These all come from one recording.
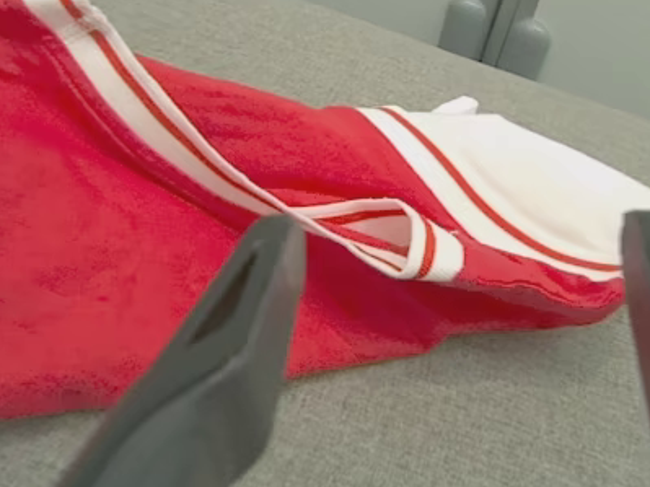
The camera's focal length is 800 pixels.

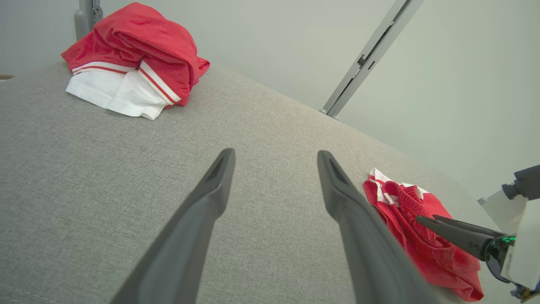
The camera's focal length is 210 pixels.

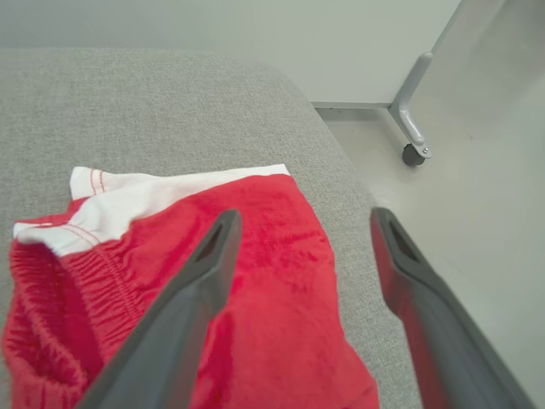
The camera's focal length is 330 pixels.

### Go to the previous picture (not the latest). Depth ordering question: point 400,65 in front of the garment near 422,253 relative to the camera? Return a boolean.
false

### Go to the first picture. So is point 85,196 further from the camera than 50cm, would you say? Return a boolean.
false

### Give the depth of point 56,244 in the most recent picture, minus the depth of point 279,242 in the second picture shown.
-9.0cm

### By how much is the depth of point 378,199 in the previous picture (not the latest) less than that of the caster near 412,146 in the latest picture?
61.7cm

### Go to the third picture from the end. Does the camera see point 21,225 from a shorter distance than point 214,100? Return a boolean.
true

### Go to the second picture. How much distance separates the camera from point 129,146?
23.4cm

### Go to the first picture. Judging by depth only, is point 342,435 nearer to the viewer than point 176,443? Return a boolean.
false

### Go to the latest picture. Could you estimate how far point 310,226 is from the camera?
21.1cm

